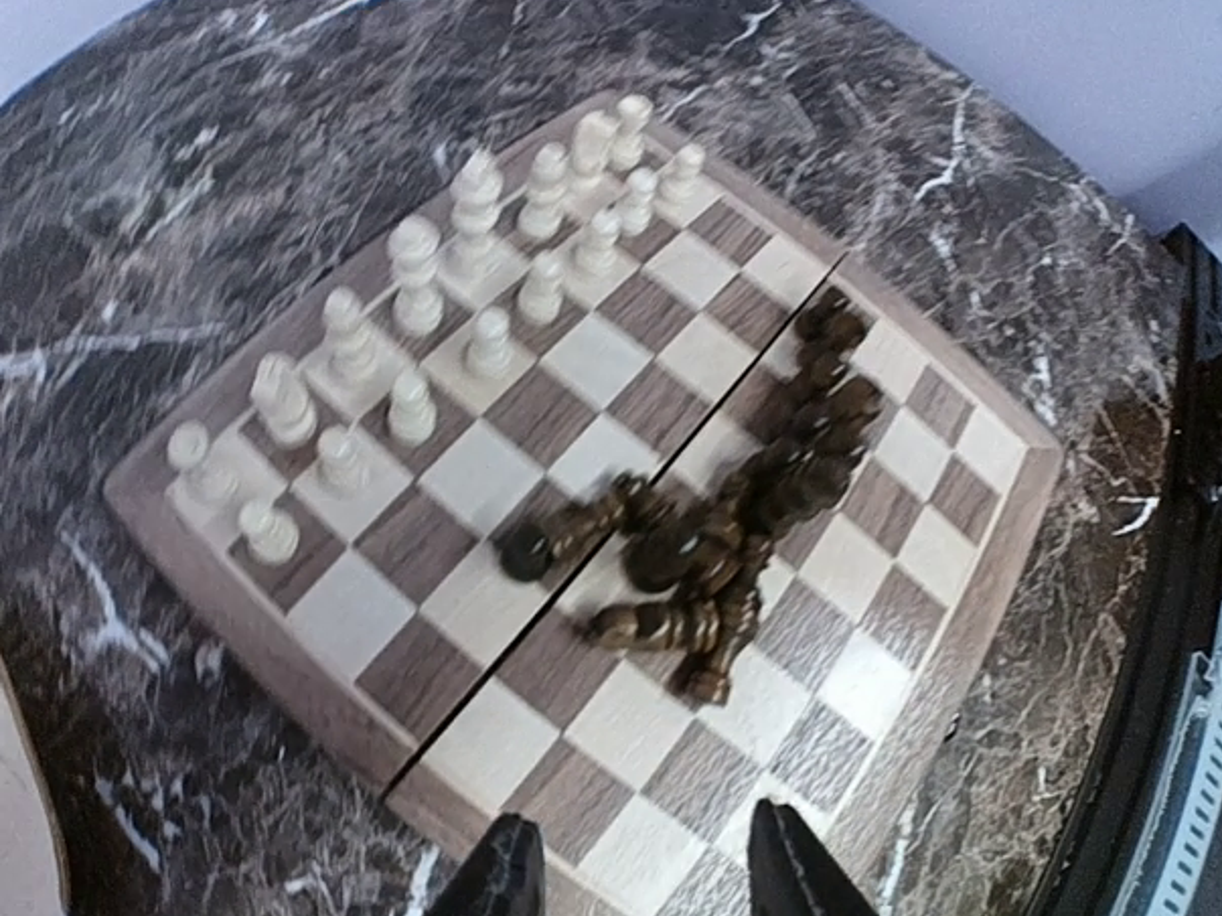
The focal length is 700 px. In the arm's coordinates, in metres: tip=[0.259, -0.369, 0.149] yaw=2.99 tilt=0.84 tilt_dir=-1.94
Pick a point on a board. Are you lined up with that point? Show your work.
Board: pixel (442, 675)
Where the gripper would land, going straight down: (557, 793)
Offset right in the picture ≈ -0.036 m
Offset up in the picture ≈ 0.034 m
Picture right, in the arm's axes = (cos(yaw), sin(yaw)) = (cos(2.99), sin(2.99)) = (-0.989, 0.151)
Picture up, in the arm's axes = (-sin(yaw), cos(yaw)) = (-0.151, -0.989)
Move = offset right × picture right + offset up × picture up = -0.036 × (-0.989, 0.151) + 0.034 × (-0.151, -0.989) = (0.030, -0.039) m
New position = tip + move = (0.259, -0.369) + (0.030, -0.039) = (0.289, -0.408) m
Length of the move = √(0.030² + (-0.039)²) = 0.049 m
Lined up (within 0.02 m)? 0.049 ≥ 0.02, so no
